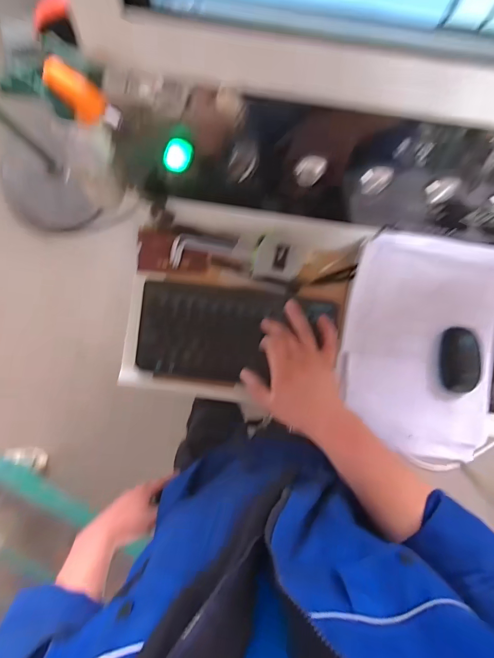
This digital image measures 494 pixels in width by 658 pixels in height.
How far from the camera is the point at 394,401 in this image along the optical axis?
53.5 centimetres

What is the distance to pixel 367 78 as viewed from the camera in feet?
1.170

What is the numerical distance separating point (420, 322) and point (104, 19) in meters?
0.505

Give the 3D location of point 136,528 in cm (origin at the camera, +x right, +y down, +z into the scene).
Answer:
(-17.1, 30.7, 55.8)

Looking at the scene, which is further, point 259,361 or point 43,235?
point 43,235

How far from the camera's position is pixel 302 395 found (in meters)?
0.438

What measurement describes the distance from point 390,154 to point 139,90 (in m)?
0.406

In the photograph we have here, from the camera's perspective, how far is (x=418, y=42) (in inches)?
12.75

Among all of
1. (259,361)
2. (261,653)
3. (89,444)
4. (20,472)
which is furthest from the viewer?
(89,444)

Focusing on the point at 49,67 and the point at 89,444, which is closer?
the point at 49,67

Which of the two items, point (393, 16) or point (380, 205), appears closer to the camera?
point (393, 16)

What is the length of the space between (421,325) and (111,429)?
114.1 centimetres

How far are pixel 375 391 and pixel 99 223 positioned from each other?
4.515 ft

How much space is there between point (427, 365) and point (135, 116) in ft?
1.640

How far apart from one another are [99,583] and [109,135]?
0.570 meters

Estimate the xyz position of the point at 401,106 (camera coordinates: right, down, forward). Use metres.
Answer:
(0.155, -0.223, 0.364)

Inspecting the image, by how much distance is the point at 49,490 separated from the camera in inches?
49.11

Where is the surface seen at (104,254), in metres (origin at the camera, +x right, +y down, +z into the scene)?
(-0.628, -0.328, 1.602)

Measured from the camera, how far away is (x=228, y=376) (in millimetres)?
531

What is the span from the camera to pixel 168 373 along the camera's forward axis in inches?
21.09

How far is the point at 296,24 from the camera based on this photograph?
0.328 m

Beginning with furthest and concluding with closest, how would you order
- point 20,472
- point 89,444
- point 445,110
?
point 89,444 > point 20,472 > point 445,110

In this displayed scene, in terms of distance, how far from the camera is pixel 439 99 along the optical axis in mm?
349
